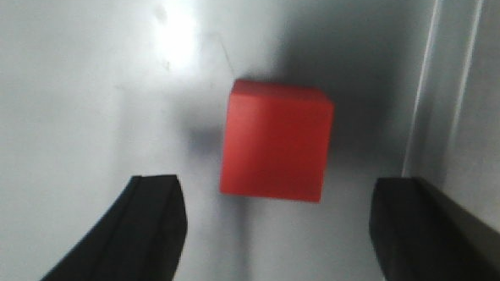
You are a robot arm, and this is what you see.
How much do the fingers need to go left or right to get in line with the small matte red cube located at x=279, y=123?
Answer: right by 0.003 m
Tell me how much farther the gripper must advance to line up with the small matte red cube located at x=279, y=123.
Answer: 0.018 m
